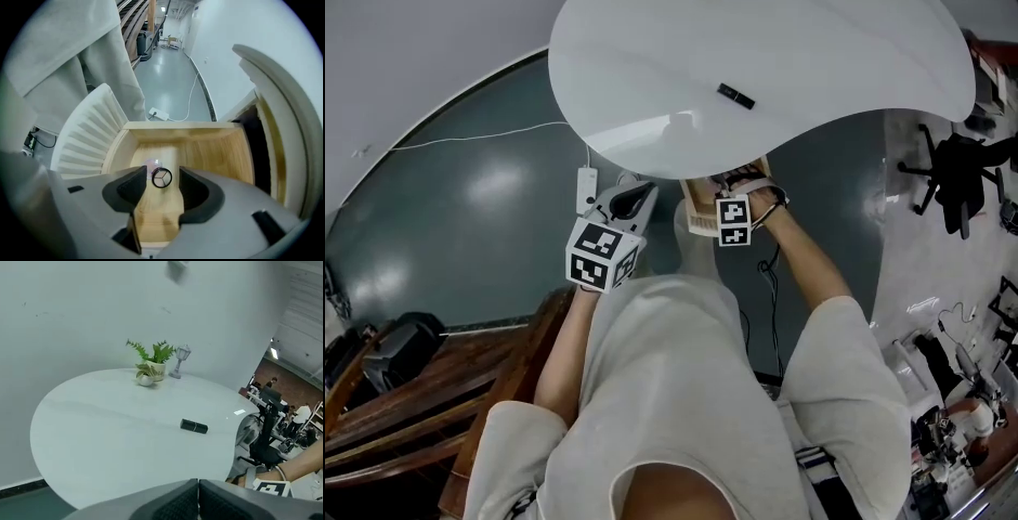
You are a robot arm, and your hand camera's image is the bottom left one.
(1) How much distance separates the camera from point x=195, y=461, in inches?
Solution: 8.4 in.
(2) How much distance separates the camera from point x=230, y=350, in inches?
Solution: 43.4 in.
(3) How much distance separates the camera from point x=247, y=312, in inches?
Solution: 37.7 in.
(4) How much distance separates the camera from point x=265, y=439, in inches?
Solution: 48.4 in.
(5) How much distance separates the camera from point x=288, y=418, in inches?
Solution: 112.6 in.
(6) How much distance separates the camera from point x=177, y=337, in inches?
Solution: 29.5 in.
